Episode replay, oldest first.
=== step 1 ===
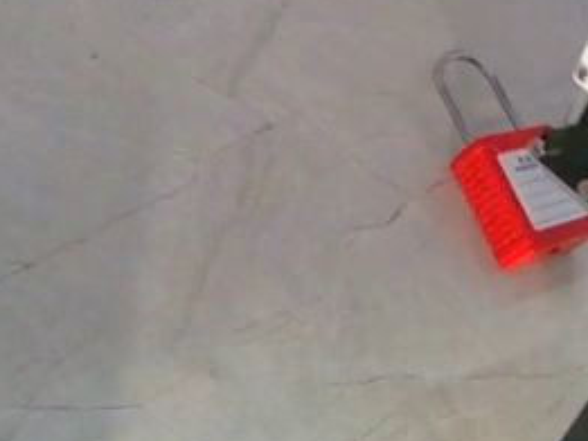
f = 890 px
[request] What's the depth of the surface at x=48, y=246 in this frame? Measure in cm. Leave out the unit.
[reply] 26.0
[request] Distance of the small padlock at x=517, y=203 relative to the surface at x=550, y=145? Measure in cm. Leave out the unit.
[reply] 7.4
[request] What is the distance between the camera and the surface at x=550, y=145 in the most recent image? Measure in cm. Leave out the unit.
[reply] 23.7
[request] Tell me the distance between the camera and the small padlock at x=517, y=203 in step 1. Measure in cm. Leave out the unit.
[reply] 30.9
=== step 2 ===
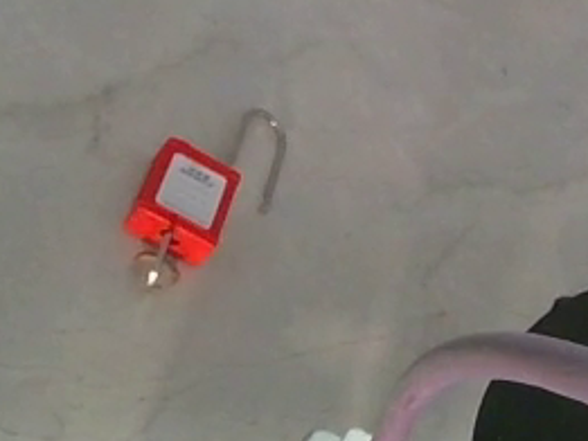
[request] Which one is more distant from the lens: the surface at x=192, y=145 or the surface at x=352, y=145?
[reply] surface at x=352, y=145
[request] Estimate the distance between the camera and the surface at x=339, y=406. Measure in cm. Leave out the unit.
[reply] 40.3
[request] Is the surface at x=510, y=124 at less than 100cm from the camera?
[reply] yes
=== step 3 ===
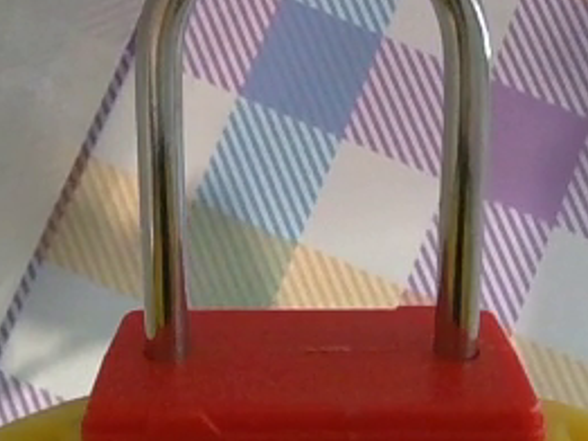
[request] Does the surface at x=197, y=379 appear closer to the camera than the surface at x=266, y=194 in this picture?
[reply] yes
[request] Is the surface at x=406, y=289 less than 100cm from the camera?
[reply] yes
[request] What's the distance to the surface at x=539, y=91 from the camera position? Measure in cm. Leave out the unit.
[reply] 68.3
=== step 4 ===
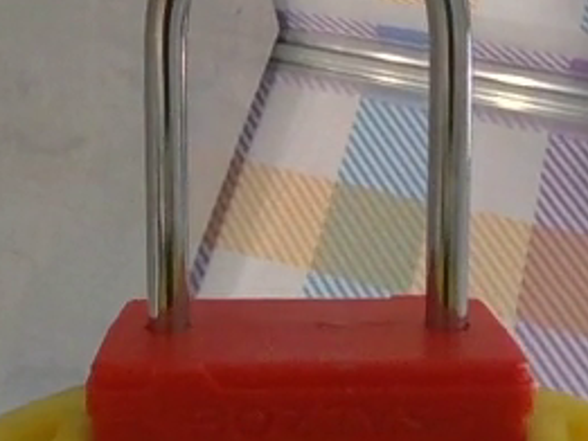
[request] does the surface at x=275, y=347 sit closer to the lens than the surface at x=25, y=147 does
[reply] yes
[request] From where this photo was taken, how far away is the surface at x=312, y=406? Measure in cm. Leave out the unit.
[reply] 7.9
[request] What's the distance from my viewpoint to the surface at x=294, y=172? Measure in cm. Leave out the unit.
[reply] 82.4
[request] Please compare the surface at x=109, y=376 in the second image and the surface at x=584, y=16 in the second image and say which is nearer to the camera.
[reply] surface at x=109, y=376 in the second image
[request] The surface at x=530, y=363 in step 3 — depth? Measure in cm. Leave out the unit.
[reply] 67.9
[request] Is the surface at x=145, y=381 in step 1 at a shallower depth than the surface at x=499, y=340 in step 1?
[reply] yes
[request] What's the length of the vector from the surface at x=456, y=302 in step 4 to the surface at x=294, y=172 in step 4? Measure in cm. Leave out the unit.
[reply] 73.9
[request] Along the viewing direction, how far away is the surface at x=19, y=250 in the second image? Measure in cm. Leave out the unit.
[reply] 36.3
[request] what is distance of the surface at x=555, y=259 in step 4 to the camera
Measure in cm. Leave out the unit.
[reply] 76.1
